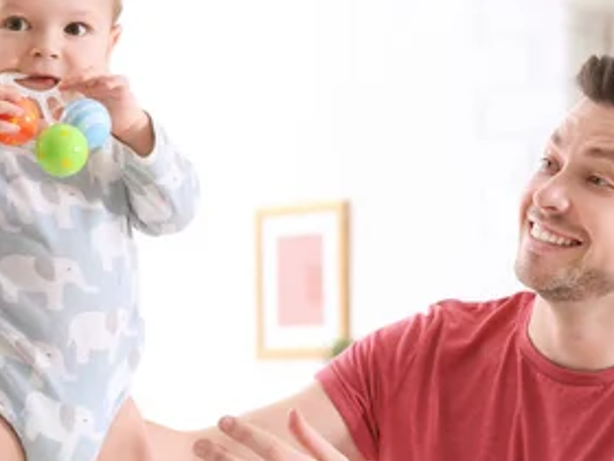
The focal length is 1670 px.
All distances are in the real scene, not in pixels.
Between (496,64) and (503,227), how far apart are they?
0.48 m

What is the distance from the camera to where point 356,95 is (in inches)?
208

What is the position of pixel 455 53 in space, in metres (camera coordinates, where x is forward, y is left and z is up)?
(5.03, -0.44, 0.53)

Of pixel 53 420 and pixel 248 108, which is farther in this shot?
pixel 248 108

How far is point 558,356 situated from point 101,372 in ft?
2.26

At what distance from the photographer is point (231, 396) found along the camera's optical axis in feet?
18.3

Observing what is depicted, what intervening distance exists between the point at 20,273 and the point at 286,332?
12.6 ft

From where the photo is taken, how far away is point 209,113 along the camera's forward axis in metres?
5.70

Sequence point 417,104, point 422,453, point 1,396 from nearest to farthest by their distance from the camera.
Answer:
point 1,396
point 422,453
point 417,104

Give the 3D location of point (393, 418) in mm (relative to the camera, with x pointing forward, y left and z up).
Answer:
(2155, -112, -243)

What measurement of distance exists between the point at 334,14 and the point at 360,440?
131 inches

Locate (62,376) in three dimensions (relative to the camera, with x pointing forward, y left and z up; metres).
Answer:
(1.59, 0.23, -0.14)

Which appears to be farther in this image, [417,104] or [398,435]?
[417,104]

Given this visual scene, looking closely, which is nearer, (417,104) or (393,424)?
(393,424)

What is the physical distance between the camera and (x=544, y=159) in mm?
2162

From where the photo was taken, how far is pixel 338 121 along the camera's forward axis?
533 cm

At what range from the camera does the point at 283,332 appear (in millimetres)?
5423

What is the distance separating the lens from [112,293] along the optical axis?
5.31 feet

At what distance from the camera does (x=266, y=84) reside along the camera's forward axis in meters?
5.55

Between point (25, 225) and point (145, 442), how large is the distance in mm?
264

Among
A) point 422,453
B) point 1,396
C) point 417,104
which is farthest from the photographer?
point 417,104

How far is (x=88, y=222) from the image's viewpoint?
161 centimetres

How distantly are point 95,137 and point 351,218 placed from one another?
3.83 metres
